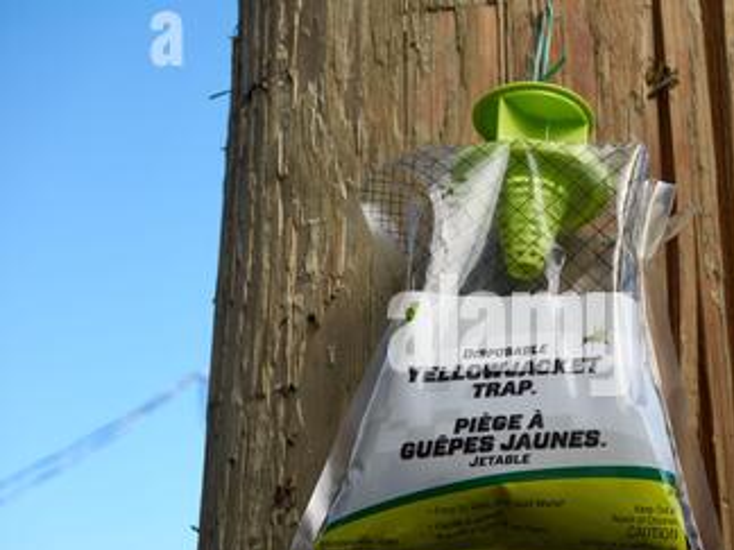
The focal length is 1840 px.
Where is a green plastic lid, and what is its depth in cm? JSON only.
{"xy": [533, 114], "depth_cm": 88.9}
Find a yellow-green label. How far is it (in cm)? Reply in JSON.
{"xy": [522, 526], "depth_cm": 82.6}
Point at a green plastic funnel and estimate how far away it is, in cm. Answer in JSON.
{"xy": [542, 170], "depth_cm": 87.0}
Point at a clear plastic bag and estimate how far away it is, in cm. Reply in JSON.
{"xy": [515, 385], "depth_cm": 83.0}
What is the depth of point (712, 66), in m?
0.961
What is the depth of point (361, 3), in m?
0.968
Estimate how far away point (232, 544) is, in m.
0.900
